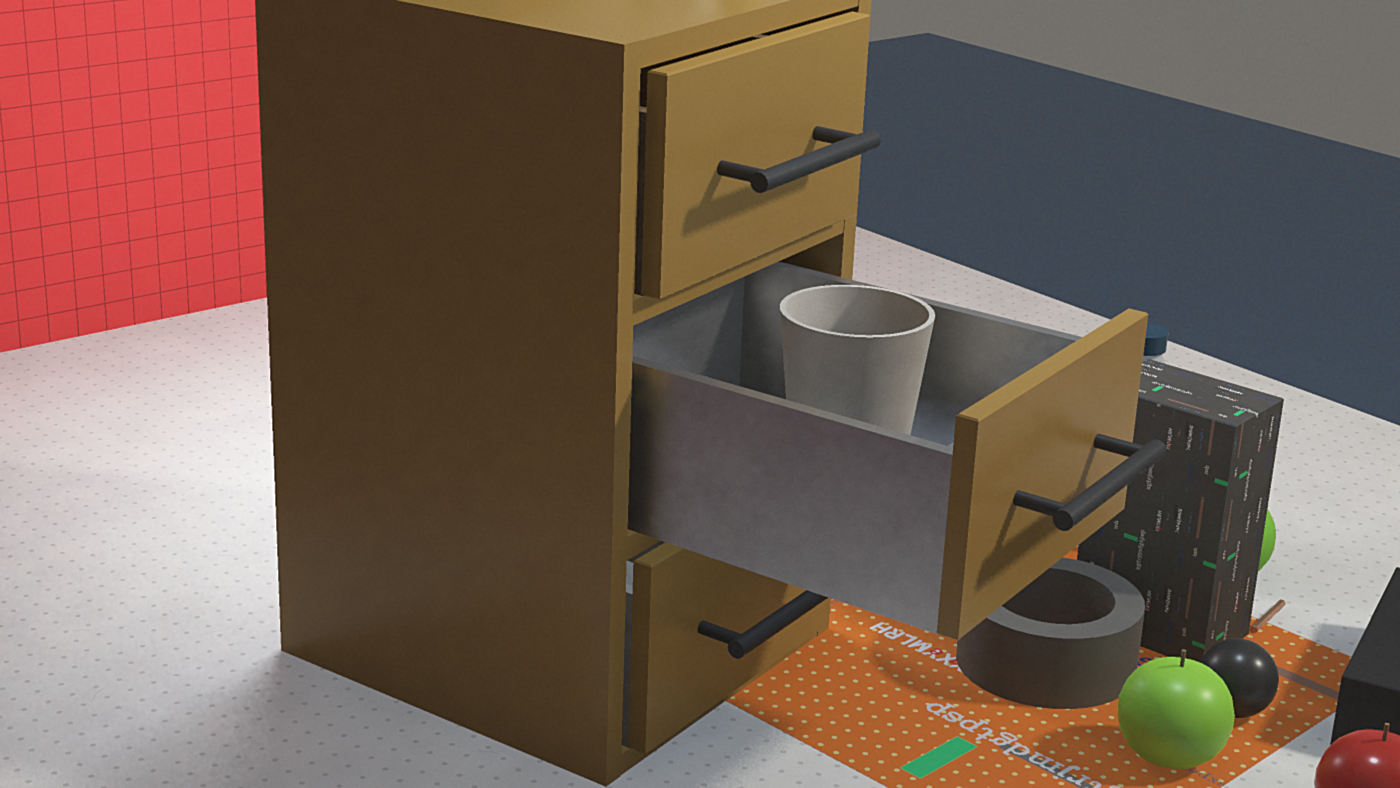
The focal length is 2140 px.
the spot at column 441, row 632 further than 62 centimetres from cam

Yes

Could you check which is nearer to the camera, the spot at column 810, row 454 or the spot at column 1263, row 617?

The spot at column 810, row 454

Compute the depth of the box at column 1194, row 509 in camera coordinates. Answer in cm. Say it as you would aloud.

One hundred thirty-one centimetres

